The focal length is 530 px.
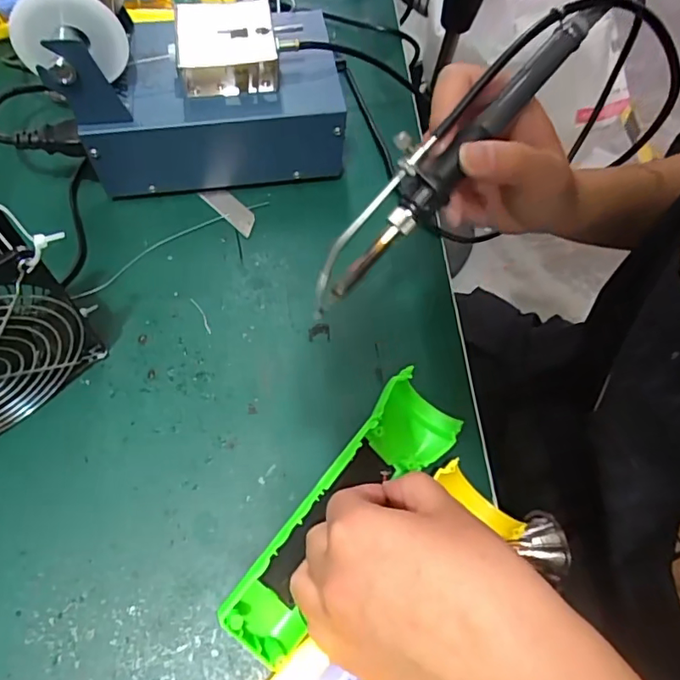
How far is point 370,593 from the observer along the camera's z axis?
0.718 feet

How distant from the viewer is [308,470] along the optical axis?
1.062ft

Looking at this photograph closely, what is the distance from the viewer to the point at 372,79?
0.452 m

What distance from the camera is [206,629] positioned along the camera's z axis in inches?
11.21

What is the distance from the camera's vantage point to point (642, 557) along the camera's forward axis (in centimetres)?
29.4

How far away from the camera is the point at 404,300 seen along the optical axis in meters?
0.369

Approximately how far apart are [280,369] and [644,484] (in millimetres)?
210

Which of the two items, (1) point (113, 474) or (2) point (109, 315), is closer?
(1) point (113, 474)

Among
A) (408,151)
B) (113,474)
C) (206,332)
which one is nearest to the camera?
(408,151)

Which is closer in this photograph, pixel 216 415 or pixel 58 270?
pixel 216 415

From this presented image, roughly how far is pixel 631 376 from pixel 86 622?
0.308 meters

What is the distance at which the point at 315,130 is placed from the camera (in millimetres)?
360

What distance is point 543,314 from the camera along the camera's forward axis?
47.63 inches

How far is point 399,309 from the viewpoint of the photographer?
37.0 centimetres

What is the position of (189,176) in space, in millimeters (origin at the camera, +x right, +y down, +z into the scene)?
(-112, -121, 378)

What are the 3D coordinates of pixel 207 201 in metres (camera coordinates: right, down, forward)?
(-0.102, -0.107, 0.394)

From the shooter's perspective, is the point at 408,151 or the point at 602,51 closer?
the point at 408,151

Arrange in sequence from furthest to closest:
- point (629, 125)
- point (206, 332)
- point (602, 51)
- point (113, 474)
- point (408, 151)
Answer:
point (629, 125), point (602, 51), point (206, 332), point (113, 474), point (408, 151)

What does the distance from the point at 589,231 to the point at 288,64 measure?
235mm

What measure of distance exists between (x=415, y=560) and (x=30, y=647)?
0.207 meters

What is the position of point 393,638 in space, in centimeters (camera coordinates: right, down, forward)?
(2.0, 11.4, 21.5)

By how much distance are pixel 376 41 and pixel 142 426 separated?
1.314ft

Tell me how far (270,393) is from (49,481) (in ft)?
0.448
